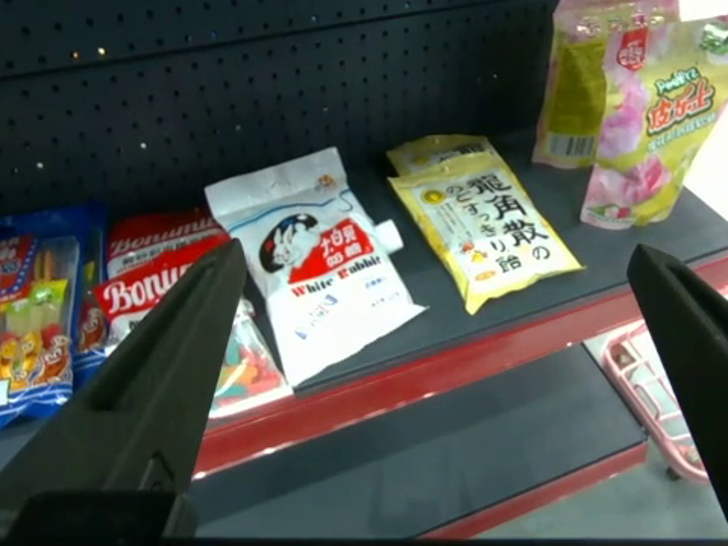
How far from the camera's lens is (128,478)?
74 mm

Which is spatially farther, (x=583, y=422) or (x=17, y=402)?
(x=583, y=422)

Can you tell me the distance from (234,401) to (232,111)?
0.977 feet

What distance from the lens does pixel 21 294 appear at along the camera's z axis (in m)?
0.453

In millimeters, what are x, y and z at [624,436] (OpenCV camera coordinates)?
(417, 262, 760)

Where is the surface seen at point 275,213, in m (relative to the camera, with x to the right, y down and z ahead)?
(-0.084, -0.057, 0.487)

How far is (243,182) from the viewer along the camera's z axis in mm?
495

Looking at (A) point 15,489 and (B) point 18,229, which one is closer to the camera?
(A) point 15,489

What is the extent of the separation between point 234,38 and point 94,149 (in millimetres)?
176

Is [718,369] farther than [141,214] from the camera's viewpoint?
No

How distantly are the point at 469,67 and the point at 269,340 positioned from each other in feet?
1.275

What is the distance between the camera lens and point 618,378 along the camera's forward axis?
797mm

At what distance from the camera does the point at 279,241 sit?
0.465m

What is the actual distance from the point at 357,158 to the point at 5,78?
0.339 meters

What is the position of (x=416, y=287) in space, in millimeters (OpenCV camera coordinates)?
(51, 14, 476)

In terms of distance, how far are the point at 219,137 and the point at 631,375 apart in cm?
76.1

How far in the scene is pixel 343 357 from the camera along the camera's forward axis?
42.8 centimetres

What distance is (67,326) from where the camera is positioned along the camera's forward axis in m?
0.431

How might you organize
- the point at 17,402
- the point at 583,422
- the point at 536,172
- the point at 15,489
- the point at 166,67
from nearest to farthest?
the point at 15,489
the point at 17,402
the point at 166,67
the point at 536,172
the point at 583,422

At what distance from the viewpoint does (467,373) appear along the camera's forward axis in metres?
0.461

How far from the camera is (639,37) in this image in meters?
0.431

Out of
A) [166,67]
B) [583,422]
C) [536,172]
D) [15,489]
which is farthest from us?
[583,422]

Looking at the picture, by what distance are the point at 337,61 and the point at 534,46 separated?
0.800ft
